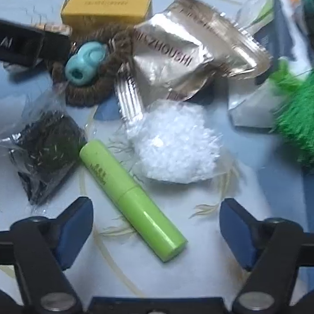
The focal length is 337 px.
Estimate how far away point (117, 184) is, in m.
0.177
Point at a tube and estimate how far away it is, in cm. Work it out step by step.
Location: (131, 199)
Endpoints: (118, 211), (142, 189)
Apparent size = √((142 − 118)² + (211 − 189)²) = 33 px
Real size ≈ 1.8 cm
Distance from the camera = focal length × real size ÷ apparent size = 337 × 1.8 ÷ 33 = 18.4 cm
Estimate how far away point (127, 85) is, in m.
0.223
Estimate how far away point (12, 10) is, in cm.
31.1
